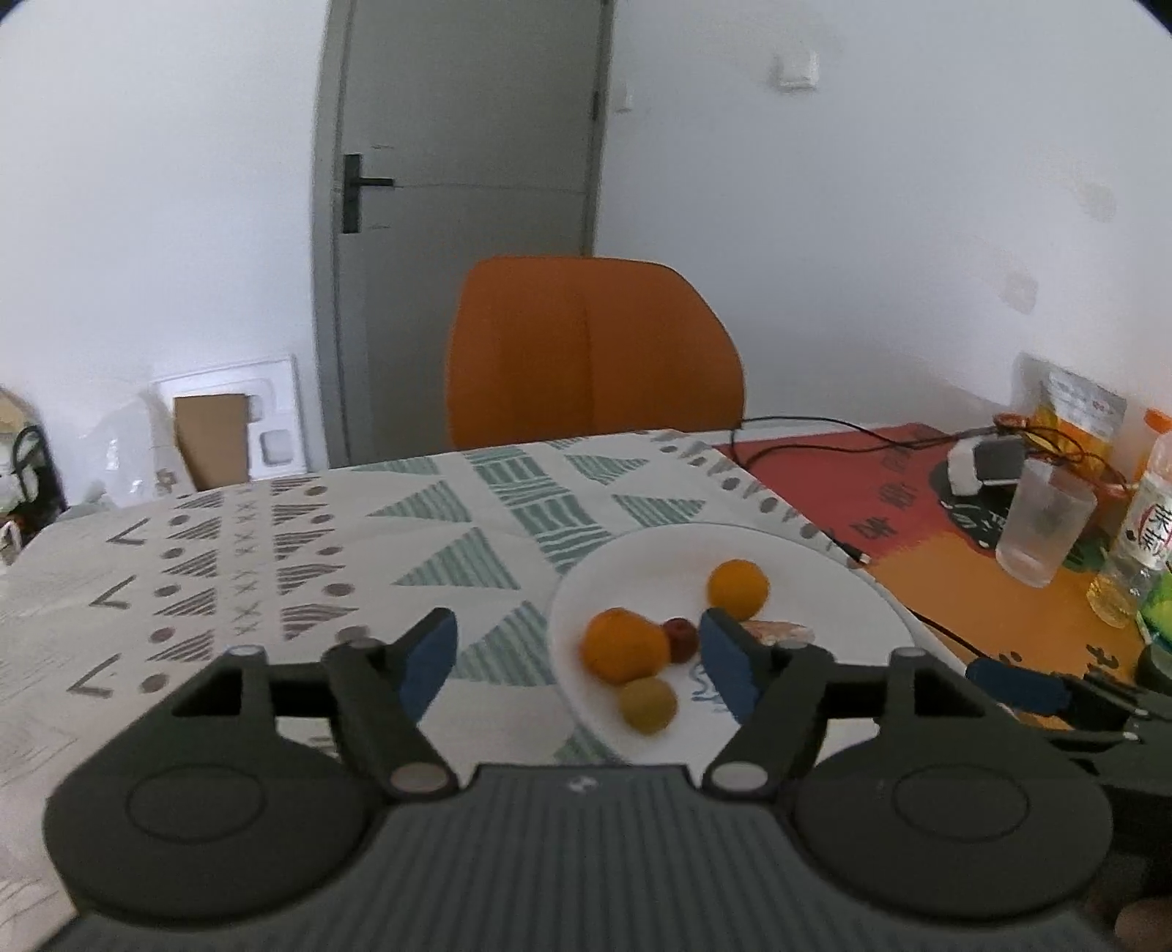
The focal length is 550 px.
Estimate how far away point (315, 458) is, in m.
1.58
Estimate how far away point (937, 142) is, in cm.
60.7
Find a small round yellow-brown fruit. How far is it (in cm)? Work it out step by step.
Position in the image: (649, 705)
Edge pixels: (622, 714), (676, 696)
Apparent size = √((676 - 622)² + (714 - 696)²) = 57 px
Actual size ≈ 2.7 cm
Depth = focal length × actual size / apparent size = 550 × 2.7 / 57 = 26.1 cm
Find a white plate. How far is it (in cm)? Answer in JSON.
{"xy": [653, 573], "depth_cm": 32.6}
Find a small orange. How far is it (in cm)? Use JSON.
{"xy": [738, 586], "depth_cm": 30.8}
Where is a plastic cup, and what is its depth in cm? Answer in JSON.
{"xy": [1039, 513], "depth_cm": 36.3}
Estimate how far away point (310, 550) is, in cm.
34.8
